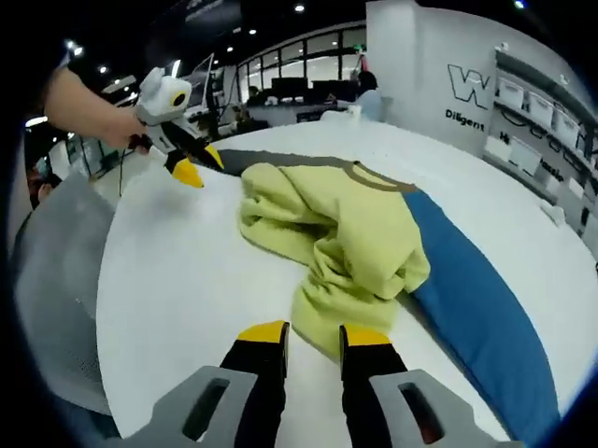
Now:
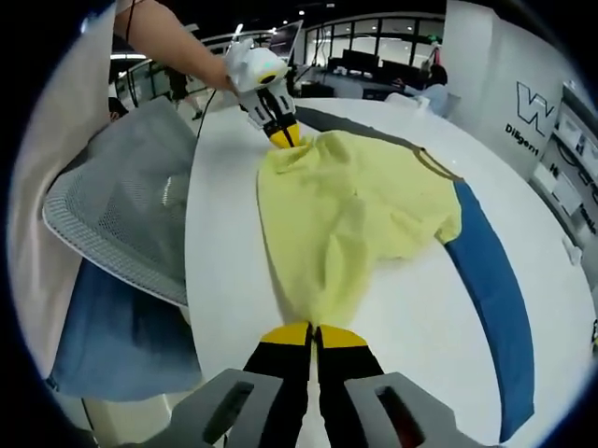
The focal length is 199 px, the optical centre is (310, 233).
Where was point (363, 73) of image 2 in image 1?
[294, 98]
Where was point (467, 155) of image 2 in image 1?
[413, 153]
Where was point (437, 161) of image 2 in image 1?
[376, 171]
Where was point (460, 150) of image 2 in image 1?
[403, 151]
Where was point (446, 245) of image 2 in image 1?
[407, 296]
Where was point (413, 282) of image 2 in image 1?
hidden
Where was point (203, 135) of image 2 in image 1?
[120, 207]
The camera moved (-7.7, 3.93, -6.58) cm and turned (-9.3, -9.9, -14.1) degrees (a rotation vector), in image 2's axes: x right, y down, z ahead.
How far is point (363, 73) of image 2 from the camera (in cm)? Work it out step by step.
In image 1: (294, 98)
Lens distortion: too large to triangulate
Depth ≈ 211.2 cm
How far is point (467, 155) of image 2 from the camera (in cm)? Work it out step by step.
In image 1: (413, 153)
Lens distortion: too large to triangulate
Depth ≈ 44.9 cm
